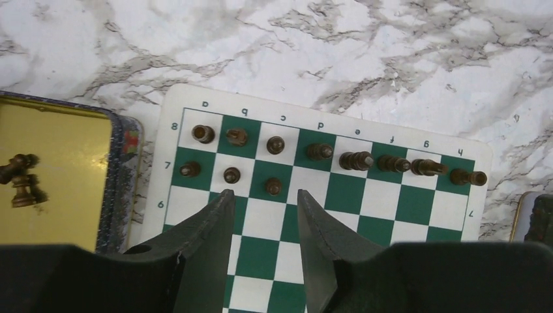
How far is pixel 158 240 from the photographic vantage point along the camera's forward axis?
8.2cm

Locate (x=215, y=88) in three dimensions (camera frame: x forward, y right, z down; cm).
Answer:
(26.8, -6.1, -6.8)

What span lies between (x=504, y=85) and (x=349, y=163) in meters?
0.194

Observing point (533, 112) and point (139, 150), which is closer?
point (139, 150)

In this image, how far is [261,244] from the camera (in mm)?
272

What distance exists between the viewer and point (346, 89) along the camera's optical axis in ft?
0.913

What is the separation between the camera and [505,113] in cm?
29.2

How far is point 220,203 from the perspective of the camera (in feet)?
0.393

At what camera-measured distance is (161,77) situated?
26.4 cm

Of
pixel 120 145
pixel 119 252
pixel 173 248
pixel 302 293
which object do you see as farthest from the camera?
pixel 302 293

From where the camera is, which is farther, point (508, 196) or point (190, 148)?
point (508, 196)

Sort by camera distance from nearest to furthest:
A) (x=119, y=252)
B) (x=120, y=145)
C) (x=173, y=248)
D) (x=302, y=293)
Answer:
(x=173, y=248) → (x=120, y=145) → (x=119, y=252) → (x=302, y=293)

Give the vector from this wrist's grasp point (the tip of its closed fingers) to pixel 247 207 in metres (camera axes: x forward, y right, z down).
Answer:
(0.121, -0.023, 0.026)

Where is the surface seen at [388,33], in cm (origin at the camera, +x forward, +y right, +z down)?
(28.1, 10.9, -12.7)

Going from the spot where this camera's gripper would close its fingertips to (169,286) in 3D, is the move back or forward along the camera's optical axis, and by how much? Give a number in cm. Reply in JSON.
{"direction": "back", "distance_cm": 9.2}

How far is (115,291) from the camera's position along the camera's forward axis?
1.73 inches

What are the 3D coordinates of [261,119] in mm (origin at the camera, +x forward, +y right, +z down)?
(271, -17, -39)

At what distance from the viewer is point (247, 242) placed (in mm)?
271

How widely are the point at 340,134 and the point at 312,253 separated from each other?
0.205 meters

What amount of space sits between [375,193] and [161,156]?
210 mm

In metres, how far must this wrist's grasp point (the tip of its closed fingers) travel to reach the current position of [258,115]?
0.136

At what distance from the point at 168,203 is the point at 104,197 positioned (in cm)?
6.3

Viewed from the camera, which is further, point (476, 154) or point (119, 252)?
point (476, 154)

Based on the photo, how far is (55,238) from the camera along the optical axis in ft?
0.837

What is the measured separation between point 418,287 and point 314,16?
28.9 centimetres

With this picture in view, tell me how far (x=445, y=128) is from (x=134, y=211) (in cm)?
31.8

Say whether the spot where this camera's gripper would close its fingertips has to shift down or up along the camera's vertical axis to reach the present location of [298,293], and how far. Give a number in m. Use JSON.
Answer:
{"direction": "down", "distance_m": 0.112}
